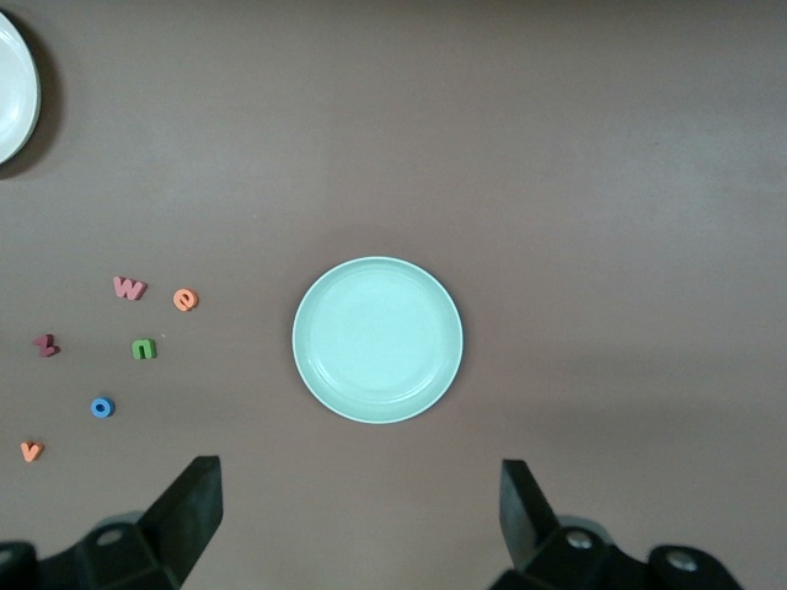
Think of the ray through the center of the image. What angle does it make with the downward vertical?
7°
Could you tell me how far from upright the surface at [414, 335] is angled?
89°
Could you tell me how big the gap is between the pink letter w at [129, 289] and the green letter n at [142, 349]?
5.2 cm
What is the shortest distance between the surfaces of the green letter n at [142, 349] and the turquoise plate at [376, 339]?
17.9 cm
